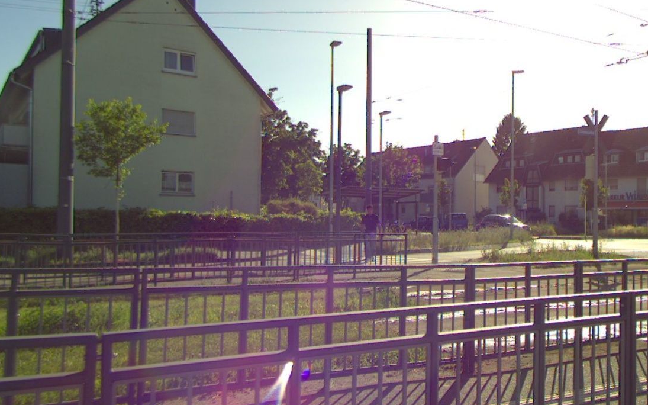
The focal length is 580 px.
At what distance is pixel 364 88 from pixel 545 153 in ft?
142

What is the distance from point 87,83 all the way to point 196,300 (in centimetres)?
2013

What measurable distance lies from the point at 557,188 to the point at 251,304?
61.7 meters

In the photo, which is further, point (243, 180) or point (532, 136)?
point (532, 136)

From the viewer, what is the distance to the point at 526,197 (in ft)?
221

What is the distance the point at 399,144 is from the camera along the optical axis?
2986 inches

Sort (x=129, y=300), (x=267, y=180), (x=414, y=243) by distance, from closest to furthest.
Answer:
(x=129, y=300) → (x=414, y=243) → (x=267, y=180)

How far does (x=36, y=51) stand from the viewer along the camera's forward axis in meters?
25.4

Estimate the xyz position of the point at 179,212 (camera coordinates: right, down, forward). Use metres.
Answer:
(-5.45, 0.37, 22.98)

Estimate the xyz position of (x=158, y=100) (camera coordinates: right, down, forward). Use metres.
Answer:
(-7.58, -4.53, 28.04)

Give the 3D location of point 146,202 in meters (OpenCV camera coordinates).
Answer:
(-8.02, 0.01, 27.73)

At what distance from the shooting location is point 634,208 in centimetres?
5555

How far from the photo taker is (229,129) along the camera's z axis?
29.9 m

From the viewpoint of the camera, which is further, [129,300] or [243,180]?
[243,180]

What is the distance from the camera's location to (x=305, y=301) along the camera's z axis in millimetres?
8738

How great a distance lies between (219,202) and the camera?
96.9 ft

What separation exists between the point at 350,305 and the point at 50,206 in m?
16.0

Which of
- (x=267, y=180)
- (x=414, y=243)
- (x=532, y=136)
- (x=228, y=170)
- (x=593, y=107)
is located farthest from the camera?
(x=532, y=136)

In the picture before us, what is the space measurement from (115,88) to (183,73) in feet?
10.4

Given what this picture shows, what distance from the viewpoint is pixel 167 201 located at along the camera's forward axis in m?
28.2

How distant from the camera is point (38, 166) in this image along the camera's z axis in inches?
1004

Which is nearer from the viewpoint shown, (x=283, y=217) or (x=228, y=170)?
(x=283, y=217)

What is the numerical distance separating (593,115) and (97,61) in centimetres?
2068
